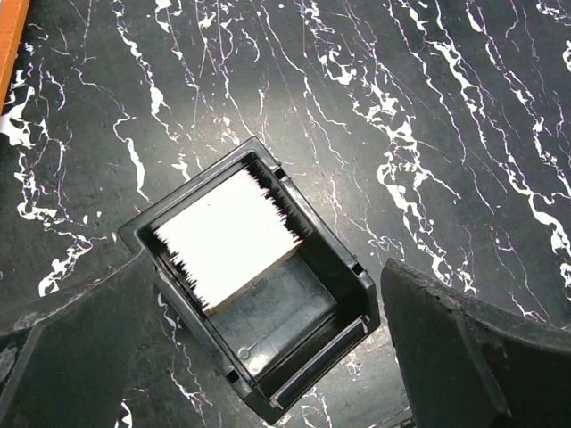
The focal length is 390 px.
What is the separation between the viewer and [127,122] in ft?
1.144

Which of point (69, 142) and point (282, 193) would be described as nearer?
point (282, 193)

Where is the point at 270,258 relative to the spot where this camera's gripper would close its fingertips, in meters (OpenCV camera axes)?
(-0.003, 0.014, 0.140)

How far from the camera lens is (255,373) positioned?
322mm

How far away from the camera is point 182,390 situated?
309 millimetres

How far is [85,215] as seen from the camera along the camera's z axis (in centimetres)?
32.4

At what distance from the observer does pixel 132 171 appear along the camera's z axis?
340 mm

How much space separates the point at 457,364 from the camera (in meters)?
0.090

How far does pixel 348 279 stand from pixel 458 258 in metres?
0.152

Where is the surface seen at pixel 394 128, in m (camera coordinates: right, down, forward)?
(0.112, -0.088, 0.402)

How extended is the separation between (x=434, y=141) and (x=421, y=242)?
0.110 metres

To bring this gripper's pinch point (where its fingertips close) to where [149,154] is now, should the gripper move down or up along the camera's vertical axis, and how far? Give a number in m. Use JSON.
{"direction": "up", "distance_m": 0.073}

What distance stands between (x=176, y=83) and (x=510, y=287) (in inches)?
15.11

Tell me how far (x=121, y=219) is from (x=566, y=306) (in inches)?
17.32

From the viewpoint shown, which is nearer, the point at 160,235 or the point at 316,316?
the point at 160,235

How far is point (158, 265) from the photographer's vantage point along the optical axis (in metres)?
0.253

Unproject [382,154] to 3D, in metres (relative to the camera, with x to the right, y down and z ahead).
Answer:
(0.097, -0.059, 0.392)

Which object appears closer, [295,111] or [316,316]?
[316,316]

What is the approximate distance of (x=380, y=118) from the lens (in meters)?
0.401

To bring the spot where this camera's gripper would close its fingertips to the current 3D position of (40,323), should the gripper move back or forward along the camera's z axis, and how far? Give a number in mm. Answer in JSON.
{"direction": "back", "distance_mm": 70}

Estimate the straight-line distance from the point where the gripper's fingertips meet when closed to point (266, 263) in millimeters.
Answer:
140

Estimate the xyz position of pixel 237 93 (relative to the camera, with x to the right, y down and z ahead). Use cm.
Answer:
(-4.7, -11.8, 37.7)

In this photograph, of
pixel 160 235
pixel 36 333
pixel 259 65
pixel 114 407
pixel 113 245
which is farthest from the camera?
pixel 259 65

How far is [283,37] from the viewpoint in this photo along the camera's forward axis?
1.313ft

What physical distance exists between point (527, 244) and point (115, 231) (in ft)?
1.320

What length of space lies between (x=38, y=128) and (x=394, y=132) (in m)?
0.338

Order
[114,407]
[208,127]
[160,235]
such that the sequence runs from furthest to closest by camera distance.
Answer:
[208,127], [160,235], [114,407]
